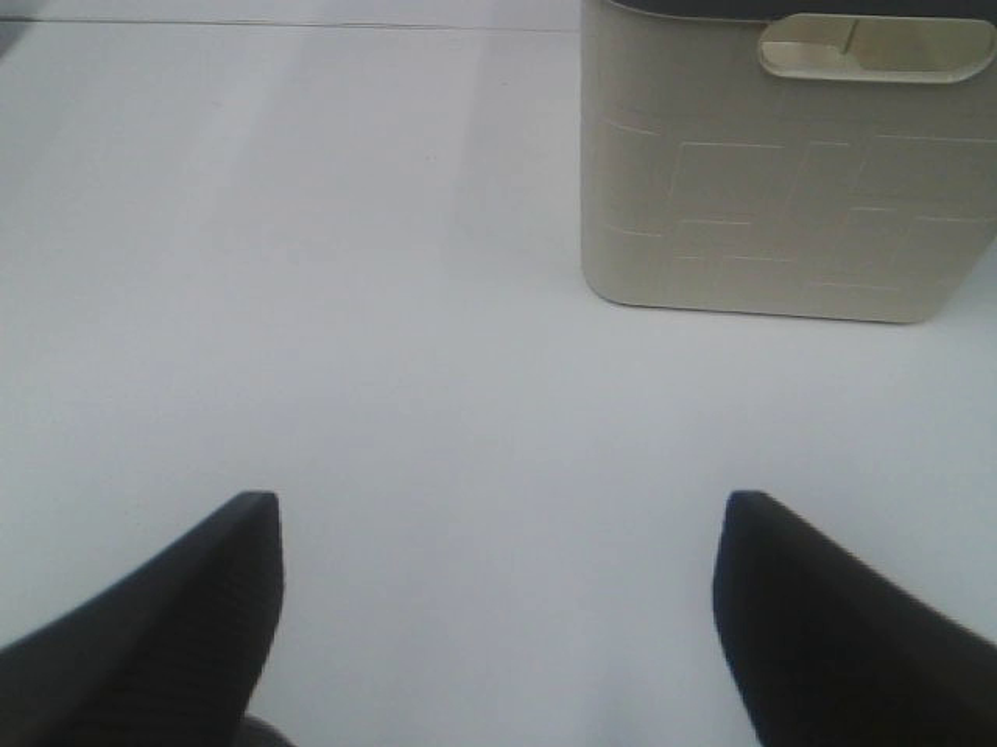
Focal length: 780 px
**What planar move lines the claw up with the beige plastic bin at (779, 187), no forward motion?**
146 mm to the right and 7 mm up in the end effector's frame.

